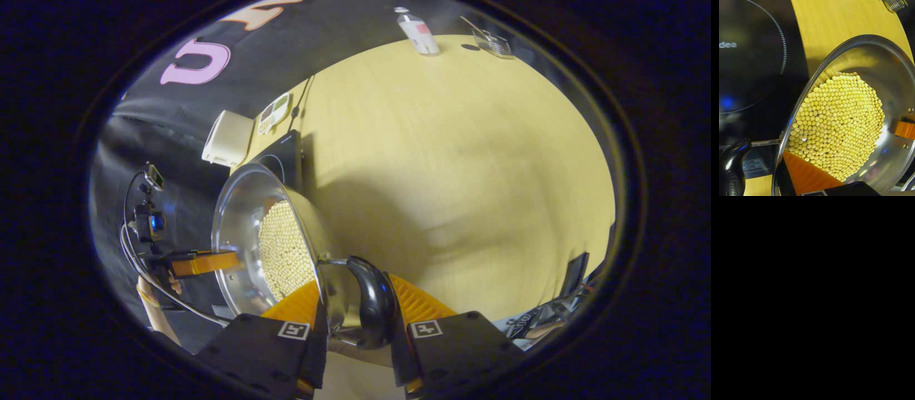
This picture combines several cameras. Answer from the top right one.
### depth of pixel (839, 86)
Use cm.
It's 20.8 centimeters away.

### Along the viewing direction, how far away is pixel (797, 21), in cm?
18.6 centimeters from the camera.

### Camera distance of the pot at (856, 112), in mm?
About 226 millimeters from the camera.

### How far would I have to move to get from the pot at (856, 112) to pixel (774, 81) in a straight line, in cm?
12.5 centimeters or so.

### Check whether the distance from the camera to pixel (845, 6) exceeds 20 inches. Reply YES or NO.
NO

